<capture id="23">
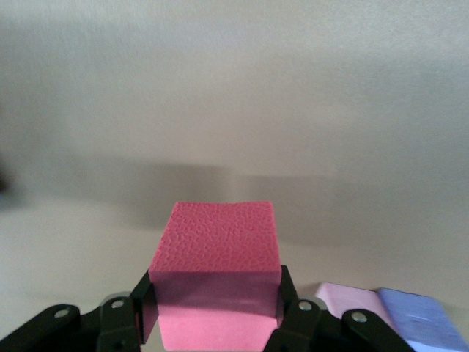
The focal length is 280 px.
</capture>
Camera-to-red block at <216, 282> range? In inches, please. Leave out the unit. 5.0
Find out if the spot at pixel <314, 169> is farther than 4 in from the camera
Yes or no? Yes
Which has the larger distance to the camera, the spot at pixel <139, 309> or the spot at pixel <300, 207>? spot at pixel <300, 207>
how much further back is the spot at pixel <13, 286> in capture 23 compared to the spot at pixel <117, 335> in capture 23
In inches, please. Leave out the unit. 9.2
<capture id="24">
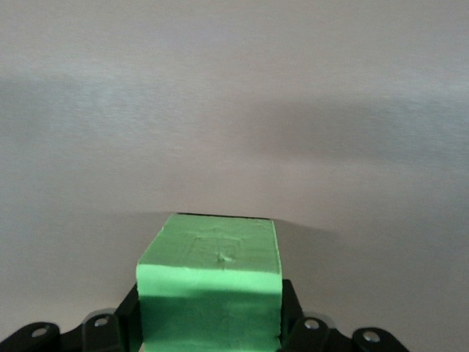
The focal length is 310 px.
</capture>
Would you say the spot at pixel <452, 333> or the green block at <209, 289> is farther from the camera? spot at pixel <452, 333>
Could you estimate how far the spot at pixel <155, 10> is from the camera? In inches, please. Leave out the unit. 6.5
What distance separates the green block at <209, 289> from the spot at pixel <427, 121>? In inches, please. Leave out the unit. 5.6
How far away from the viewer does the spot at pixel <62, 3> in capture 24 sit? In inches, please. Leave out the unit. 6.6
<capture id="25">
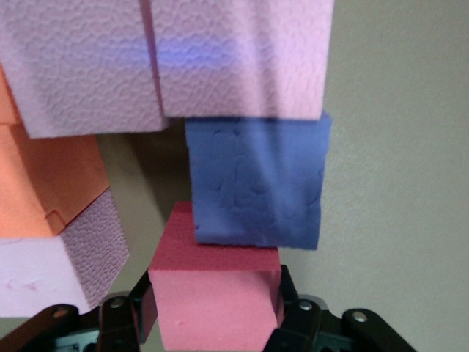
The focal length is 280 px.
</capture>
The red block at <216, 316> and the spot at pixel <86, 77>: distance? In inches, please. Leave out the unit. 4.7
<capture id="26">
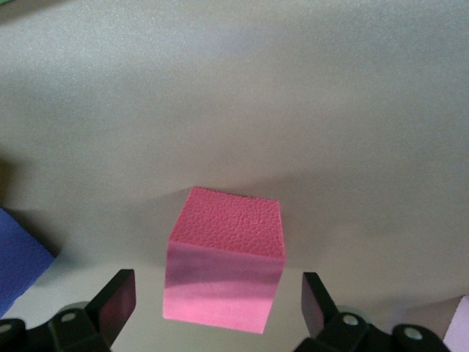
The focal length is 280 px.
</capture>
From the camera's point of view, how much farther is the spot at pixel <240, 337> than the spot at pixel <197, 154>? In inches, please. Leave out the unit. 3.1
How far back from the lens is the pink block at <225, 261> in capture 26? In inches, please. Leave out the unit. 5.7
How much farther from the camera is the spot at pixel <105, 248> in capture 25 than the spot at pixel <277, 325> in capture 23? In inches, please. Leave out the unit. 2.0
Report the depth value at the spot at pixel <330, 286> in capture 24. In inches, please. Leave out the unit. 7.4
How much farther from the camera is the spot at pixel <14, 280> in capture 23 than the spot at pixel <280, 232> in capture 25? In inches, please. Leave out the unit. 7.3
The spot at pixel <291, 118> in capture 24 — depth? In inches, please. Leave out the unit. 6.7
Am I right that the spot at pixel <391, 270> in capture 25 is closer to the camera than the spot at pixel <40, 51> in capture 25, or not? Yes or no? No
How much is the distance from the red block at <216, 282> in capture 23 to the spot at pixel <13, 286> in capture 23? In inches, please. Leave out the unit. 12.7
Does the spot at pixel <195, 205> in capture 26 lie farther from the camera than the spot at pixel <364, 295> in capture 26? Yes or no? No
